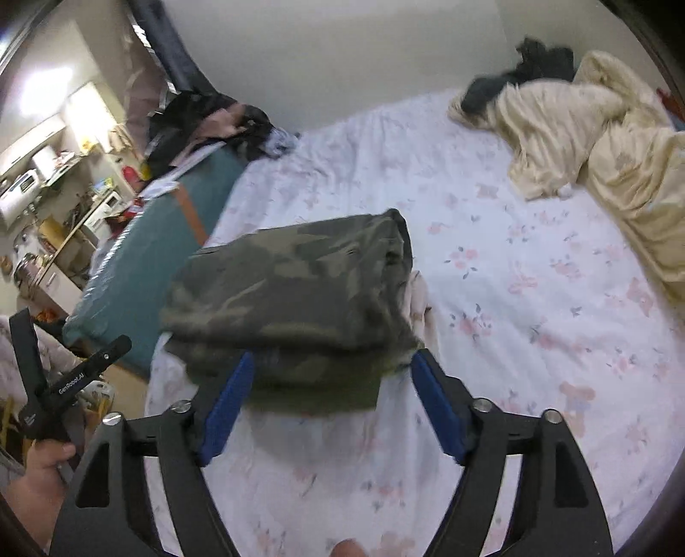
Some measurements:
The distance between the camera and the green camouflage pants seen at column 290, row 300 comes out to 24 centimeters.
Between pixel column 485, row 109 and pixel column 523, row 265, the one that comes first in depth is pixel column 523, row 265.
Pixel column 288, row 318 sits 23 centimeters from the camera.
